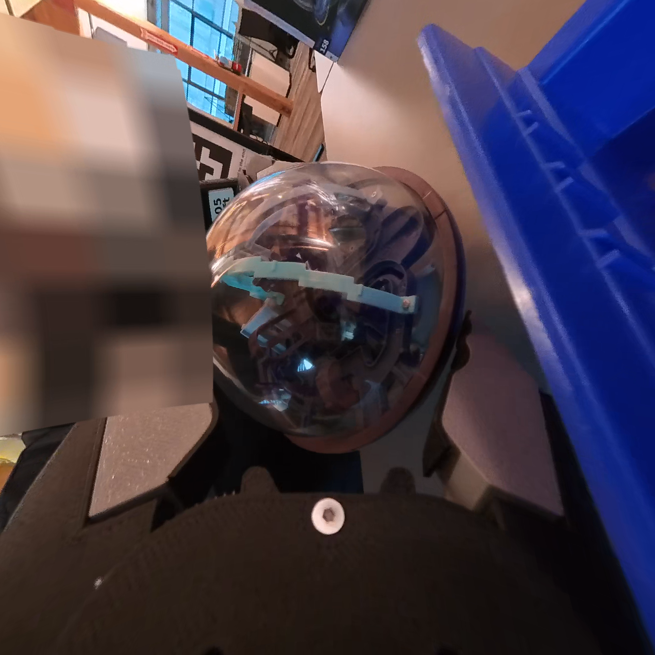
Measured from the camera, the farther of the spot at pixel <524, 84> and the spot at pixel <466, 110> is the spot at pixel <524, 84>.
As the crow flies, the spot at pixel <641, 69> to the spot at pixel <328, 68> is sixty centimetres.
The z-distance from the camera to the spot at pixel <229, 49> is four hundred fifty centimetres.
